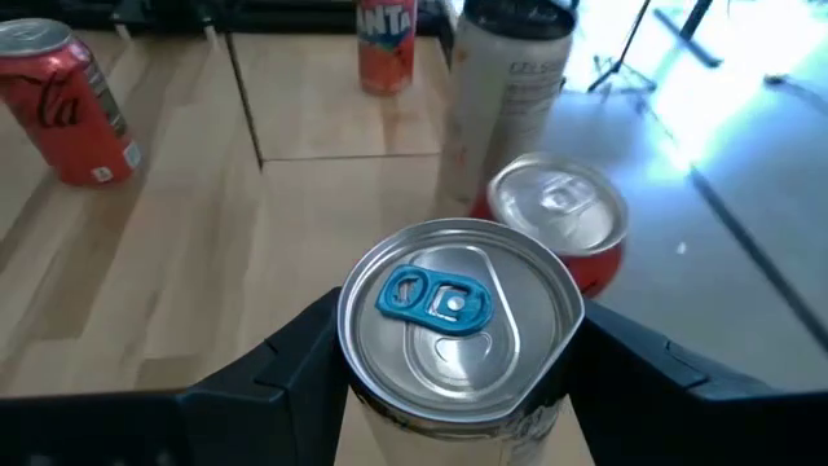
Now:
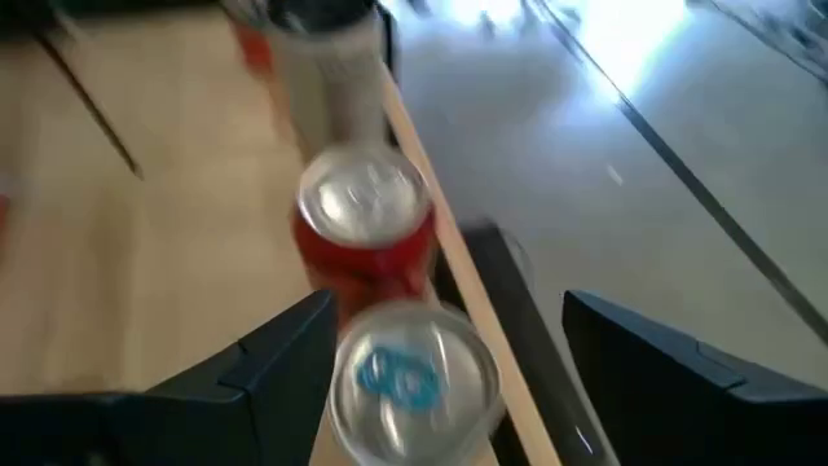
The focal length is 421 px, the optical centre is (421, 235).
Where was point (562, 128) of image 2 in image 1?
[628, 191]
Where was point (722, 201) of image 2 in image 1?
[802, 289]
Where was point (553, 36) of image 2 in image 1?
[626, 104]
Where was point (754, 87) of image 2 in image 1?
out of view
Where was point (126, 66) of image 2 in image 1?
[252, 72]
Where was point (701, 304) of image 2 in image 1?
hidden
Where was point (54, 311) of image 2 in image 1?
[166, 285]
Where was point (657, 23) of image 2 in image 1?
[735, 100]
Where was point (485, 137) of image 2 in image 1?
hidden
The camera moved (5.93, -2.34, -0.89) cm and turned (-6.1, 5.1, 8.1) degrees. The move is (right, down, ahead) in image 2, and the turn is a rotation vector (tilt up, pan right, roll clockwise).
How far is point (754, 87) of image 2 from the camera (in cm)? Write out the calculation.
Match in image 1: out of view, so can't triangulate
Estimated depth ≈ 200.1 cm
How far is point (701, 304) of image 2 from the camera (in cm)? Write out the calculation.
Match in image 1: hidden, so can't triangulate
Estimated depth ≈ 132.6 cm
